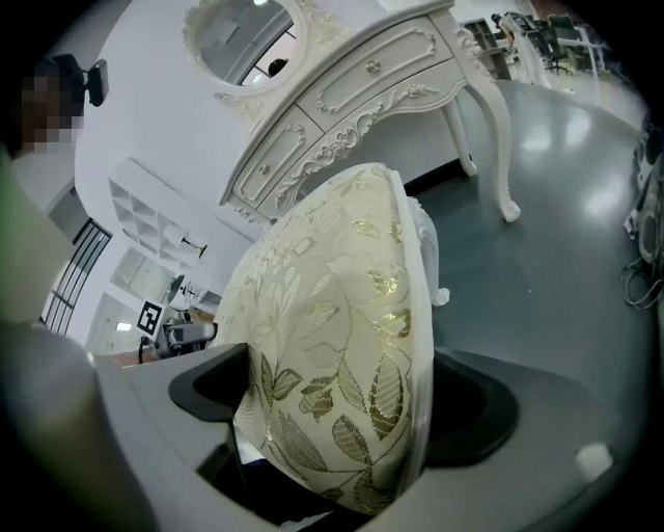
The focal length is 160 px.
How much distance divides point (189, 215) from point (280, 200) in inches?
43.03

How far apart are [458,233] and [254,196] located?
2.731ft

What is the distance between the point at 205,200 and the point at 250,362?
1.427 metres

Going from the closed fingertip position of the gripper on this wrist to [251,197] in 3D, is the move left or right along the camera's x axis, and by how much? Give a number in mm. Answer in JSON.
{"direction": "left", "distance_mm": 286}

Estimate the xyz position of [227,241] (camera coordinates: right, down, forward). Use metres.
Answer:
(-0.900, -0.243, 1.201)

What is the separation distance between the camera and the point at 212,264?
106.4cm

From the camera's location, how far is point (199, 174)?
31.09 inches

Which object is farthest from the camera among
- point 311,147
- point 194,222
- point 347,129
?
point 194,222

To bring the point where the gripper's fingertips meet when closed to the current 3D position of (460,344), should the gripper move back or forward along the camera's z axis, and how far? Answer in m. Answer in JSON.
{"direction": "forward", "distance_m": 0.289}

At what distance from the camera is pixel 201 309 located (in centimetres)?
163.6

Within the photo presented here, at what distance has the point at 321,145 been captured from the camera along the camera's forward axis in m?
0.374

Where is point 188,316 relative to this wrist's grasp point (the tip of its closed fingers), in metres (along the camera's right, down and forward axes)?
(-0.283, 0.041, 0.138)

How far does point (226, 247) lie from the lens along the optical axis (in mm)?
1186

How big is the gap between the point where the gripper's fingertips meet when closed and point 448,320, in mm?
556

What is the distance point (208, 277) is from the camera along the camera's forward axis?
1012 millimetres

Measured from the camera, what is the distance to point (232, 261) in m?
1.200

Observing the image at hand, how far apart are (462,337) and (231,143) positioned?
137.1cm

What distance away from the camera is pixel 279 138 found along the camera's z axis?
14.13 inches

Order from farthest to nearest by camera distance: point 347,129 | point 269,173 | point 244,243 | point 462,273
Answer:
1. point 244,243
2. point 462,273
3. point 269,173
4. point 347,129

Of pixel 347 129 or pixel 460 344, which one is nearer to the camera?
pixel 347 129

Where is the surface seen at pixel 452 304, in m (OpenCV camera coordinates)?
(0.431, 0.126, 0.471)

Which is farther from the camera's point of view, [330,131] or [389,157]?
[389,157]

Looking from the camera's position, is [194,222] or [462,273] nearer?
[462,273]

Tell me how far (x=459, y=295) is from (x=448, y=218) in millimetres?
381

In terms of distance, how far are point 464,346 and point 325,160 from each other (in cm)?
72.1

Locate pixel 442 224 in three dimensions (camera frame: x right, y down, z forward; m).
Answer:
(0.521, -0.211, 0.635)

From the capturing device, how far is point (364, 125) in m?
0.312
